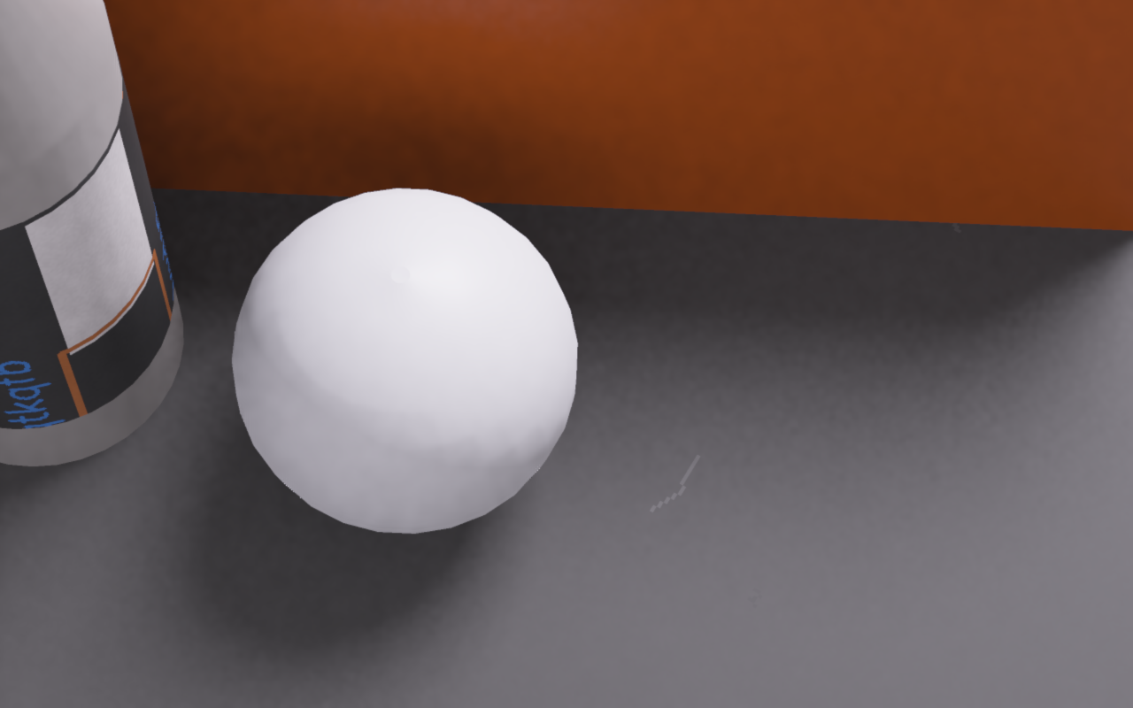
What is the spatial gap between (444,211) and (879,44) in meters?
0.08

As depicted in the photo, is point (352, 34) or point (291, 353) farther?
point (352, 34)

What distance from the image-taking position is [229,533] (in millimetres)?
375

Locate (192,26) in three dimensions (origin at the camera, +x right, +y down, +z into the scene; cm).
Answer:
(-6.2, -5.4, 36.3)

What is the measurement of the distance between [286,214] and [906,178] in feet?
0.38

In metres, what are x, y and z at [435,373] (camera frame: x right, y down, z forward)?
(-0.020, 0.003, 0.333)

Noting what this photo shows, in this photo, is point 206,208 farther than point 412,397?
Yes

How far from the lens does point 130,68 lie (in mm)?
374

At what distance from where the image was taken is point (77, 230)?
12.79 inches

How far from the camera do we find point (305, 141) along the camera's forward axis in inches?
15.43

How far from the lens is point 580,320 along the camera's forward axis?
1.304ft

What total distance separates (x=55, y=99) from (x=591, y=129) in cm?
11.2

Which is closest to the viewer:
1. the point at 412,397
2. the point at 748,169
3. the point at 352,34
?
the point at 412,397

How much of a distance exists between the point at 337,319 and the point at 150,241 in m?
0.04

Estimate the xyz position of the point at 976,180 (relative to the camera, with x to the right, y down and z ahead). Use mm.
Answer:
(75, -32, 397)

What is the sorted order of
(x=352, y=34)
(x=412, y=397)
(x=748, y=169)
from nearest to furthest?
(x=412, y=397) → (x=352, y=34) → (x=748, y=169)

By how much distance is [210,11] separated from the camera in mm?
358

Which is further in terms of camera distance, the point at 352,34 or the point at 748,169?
the point at 748,169

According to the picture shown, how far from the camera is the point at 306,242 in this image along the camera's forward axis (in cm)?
34.5

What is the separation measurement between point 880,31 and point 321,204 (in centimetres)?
11.2

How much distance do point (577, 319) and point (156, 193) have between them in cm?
8.3

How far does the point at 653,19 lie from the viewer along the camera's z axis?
357mm

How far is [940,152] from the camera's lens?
1.277 ft
